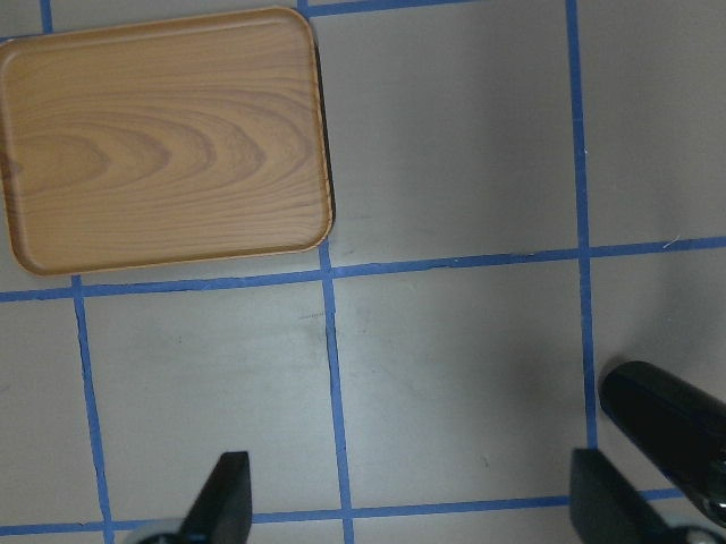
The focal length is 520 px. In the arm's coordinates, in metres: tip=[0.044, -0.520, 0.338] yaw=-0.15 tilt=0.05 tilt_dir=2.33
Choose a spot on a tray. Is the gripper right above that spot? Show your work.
Tray: pixel (162, 142)
Going straight down, the gripper lands at: (394, 307)
Error right in the image ≈ -0.216 m
Error up in the image ≈ 0.157 m
Image right, in the arm's axes = (cos(yaw), sin(yaw)) = (cos(-0.15), sin(-0.15)) = (0.989, -0.149)
Image up, in the arm's axes = (-sin(yaw), cos(yaw)) = (0.149, 0.989)
Move = error right * image right + error up * image up = -0.216 * (0.989, -0.149) + 0.157 * (0.149, 0.989) = (-0.190, 0.187) m
New position = tip + move = (0.044, -0.520) + (-0.190, 0.187) = (-0.146, -0.333) m
Distance to move = sqrt((-0.190)^2 + 0.187^2) = 0.267 m
Lined up (within 0.02 m)? 0.267 >= 0.02, so no
